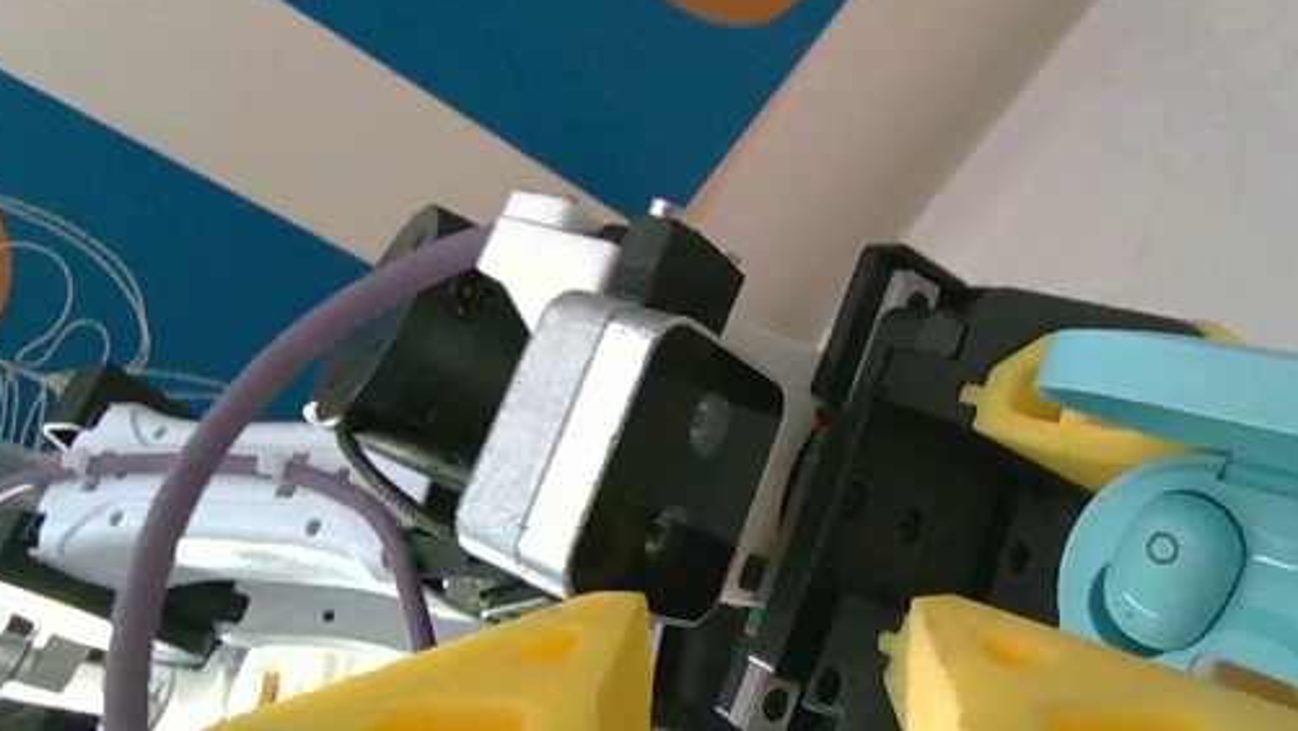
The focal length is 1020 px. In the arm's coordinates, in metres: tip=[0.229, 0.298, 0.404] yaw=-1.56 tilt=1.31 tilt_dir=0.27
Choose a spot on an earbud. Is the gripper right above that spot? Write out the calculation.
Earbud: at (1174, 568)
Going straight down, the gripper lands: below the picture
Error right in the picture ≈ 0.014 m
Error up in the picture ≈ 0.023 m
Picture right, in the arm's axes = (cos(yaw), sin(yaw)) = (cos(-1.56), sin(-1.56)) = (0.011, -1.000)
Picture up, in the arm's axes = (-sin(yaw), cos(yaw)) = (1.000, 0.011)
Move = error right * picture right + error up * picture up = 0.014 * (0.011, -1.000) + 0.023 * (1.000, 0.011) = (0.023, -0.014) m
New position = tip + move = (0.229, 0.298) + (0.023, -0.014) = (0.252, 0.284) m
Length of the move = sqrt(0.023^2 + (-0.014)^2) = 0.027 m
Lined up (within 0.02 m)? 0.027 >= 0.02, so no
